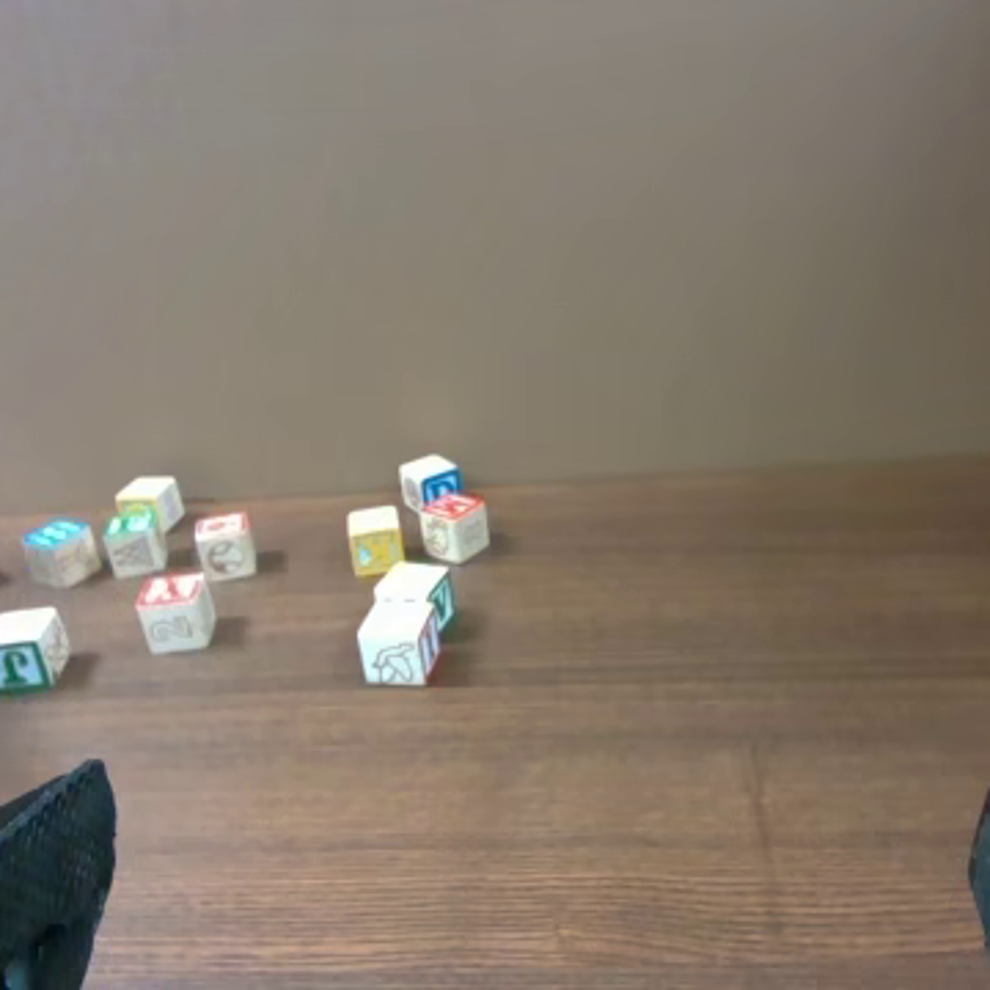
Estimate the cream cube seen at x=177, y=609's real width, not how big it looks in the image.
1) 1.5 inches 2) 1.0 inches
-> 1)
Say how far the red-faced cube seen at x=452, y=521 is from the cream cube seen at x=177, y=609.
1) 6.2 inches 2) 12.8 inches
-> 1)
